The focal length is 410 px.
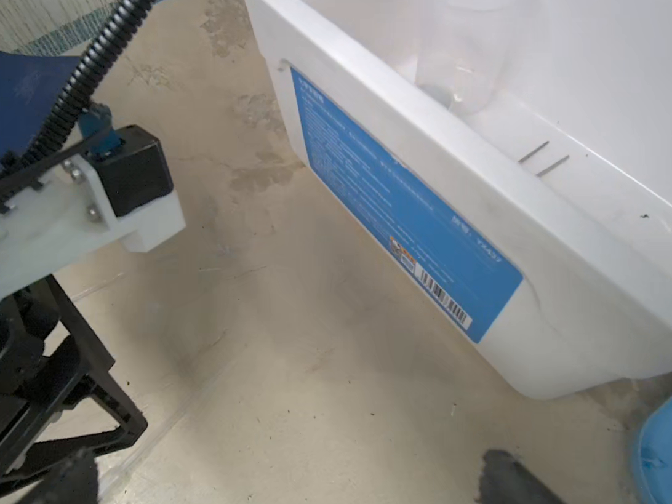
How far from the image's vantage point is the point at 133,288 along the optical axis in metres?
0.324

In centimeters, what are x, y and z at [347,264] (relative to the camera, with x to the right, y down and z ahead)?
(0.7, 0.9, 32.9)

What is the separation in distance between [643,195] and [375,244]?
0.202 m

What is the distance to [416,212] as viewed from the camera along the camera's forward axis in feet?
0.768

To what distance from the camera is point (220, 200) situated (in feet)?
1.185

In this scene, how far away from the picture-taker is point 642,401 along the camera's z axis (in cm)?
27.8

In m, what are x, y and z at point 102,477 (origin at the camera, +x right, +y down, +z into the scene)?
(-0.155, 0.140, 0.262)

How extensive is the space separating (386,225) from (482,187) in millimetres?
134

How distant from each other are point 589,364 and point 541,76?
25.8 centimetres

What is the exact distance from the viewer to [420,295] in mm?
313

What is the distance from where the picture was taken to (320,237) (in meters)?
0.340

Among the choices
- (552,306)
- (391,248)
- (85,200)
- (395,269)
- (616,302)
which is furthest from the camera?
(395,269)

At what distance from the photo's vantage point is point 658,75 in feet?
0.979

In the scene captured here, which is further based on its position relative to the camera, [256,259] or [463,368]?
[256,259]

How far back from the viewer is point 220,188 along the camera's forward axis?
14.49 inches

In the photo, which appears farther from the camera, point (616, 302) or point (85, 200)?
point (85, 200)

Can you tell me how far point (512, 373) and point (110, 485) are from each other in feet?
0.853

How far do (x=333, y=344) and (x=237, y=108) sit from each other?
0.250 m

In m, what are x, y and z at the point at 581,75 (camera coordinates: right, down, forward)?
(0.184, -0.126, 0.337)

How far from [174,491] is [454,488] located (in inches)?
6.80

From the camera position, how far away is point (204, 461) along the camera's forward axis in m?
0.265

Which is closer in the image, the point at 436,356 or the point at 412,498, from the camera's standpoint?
the point at 412,498

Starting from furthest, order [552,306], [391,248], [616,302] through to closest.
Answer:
[391,248] → [552,306] → [616,302]
